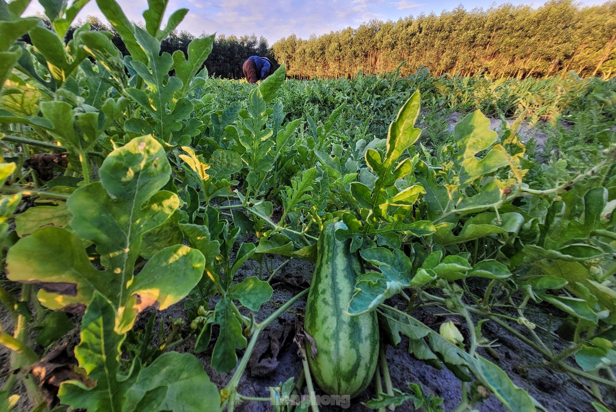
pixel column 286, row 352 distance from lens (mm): 630
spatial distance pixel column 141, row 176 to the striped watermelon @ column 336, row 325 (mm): 381
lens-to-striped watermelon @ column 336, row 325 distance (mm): 548
